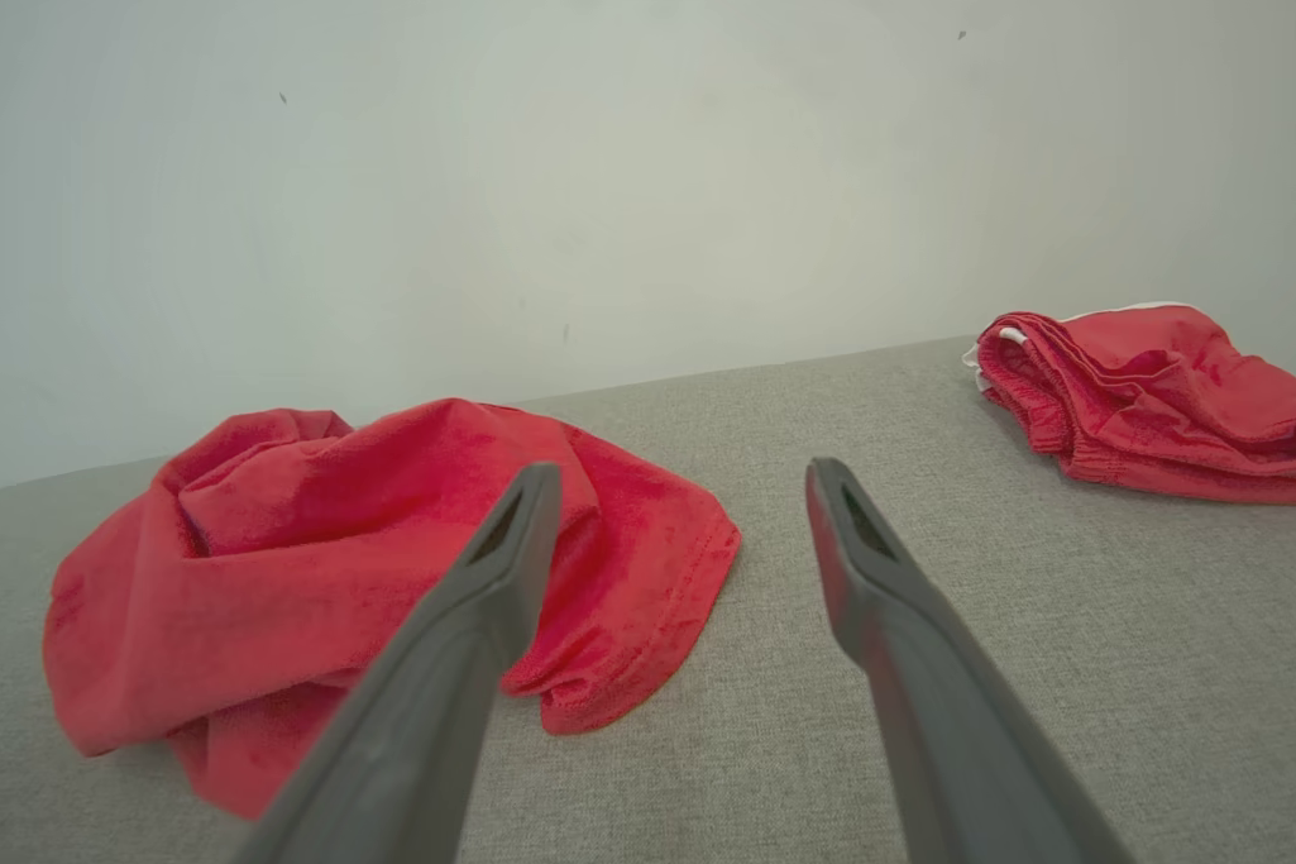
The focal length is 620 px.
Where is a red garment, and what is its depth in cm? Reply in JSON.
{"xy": [240, 587], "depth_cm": 16.9}
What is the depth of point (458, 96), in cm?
51.1
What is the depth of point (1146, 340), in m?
0.307
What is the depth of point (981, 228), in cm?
55.4
